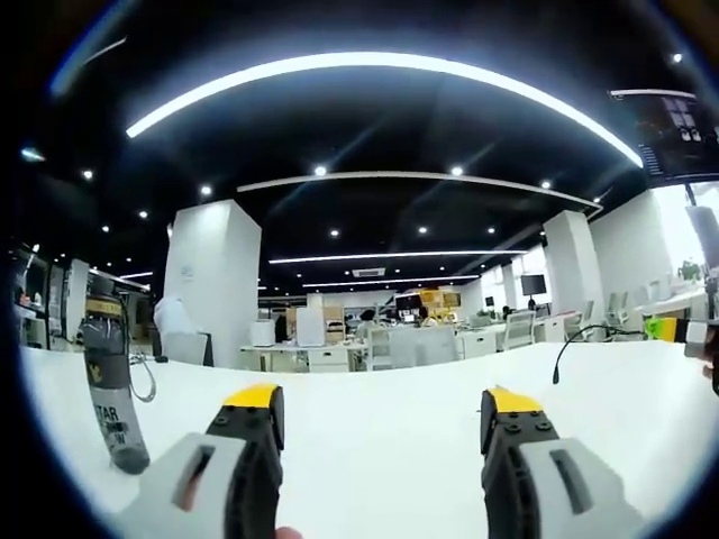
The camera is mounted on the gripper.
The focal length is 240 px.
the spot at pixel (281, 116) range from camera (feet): 6.3
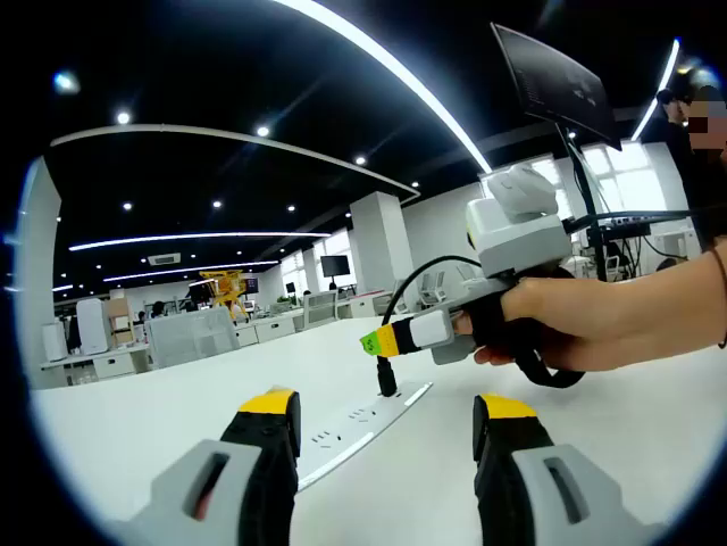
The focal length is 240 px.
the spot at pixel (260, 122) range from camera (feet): 6.9
